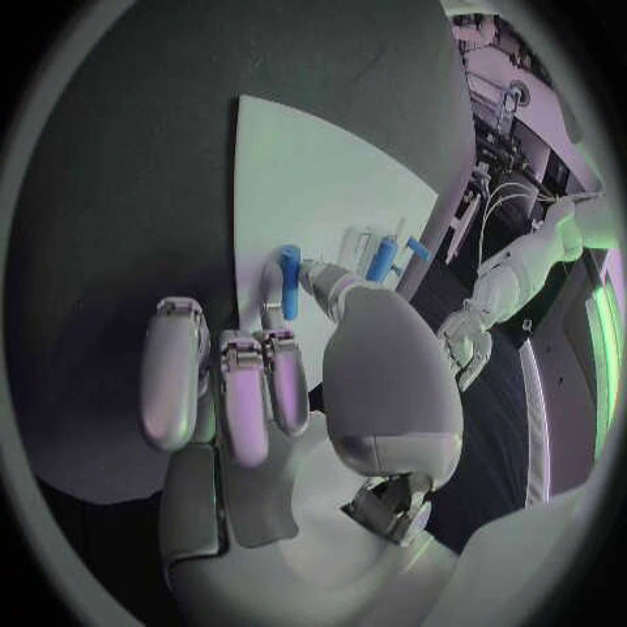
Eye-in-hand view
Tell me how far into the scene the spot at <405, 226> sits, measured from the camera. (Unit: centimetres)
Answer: 24.2 cm
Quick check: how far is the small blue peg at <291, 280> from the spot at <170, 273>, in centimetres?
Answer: 8.3 cm
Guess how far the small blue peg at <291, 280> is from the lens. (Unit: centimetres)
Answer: 13.1 cm
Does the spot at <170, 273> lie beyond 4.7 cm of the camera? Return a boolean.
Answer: true
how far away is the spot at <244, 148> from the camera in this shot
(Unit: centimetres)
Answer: 6.9 cm
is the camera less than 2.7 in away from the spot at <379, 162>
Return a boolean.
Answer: false
